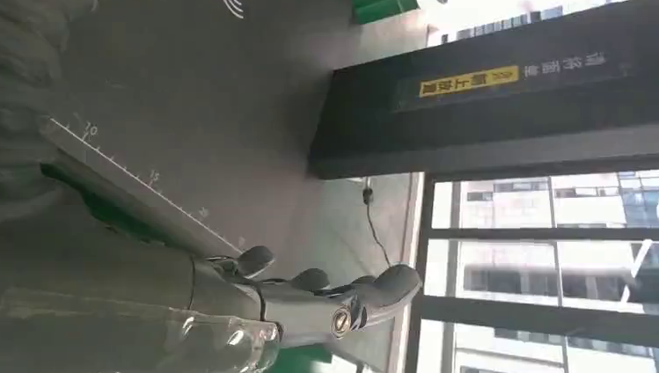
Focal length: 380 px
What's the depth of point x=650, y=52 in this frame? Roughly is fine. 29 centimetres
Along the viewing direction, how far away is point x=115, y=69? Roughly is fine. 22 centimetres
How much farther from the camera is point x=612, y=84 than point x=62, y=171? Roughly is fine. 9 centimetres
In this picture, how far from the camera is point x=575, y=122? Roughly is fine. 28 centimetres
